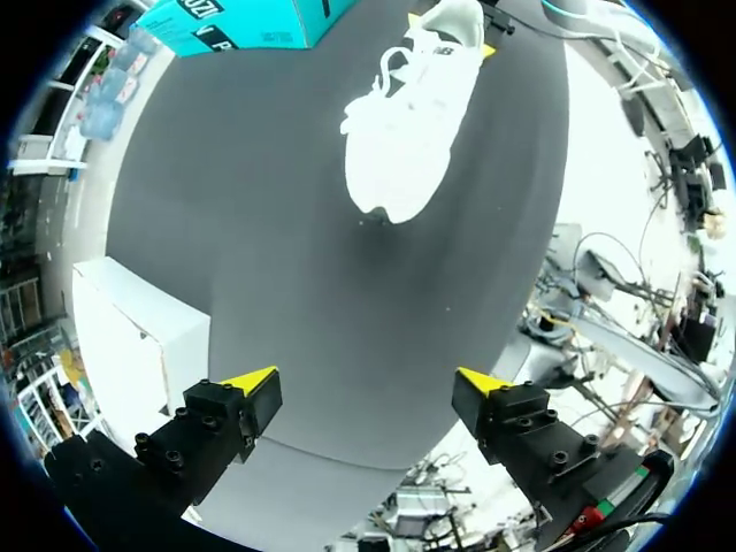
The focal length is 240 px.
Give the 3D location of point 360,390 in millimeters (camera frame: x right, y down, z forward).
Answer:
(-11, 143, 300)

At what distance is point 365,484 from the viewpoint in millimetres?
353

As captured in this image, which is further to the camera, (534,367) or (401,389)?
(534,367)

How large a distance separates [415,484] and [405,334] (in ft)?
5.694

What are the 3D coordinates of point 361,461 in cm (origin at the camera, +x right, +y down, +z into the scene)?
(-1.2, 30.8, 33.4)

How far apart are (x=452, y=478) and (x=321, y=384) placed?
1944 millimetres

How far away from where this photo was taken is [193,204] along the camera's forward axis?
24.5 cm

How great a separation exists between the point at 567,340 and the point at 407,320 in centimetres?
105.8

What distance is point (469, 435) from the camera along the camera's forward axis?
4.148ft

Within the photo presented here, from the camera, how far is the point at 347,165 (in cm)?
20.6

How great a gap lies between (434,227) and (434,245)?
21 mm

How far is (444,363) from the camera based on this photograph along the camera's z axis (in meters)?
0.295

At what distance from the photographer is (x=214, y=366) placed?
0.952ft

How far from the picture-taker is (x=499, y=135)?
0.774ft

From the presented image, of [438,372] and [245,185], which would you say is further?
[438,372]

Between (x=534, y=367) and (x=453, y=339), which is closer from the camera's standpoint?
(x=453, y=339)

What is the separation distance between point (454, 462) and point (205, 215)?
195.1 centimetres

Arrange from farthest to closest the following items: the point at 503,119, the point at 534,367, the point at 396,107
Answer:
1. the point at 534,367
2. the point at 503,119
3. the point at 396,107

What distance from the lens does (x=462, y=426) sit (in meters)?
1.240

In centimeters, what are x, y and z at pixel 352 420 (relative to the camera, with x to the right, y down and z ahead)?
(-2.3, 20.0, 31.1)

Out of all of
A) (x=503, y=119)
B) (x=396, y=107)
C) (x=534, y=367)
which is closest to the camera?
(x=396, y=107)

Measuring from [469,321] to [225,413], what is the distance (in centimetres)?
28.3

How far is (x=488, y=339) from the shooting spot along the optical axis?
291 millimetres
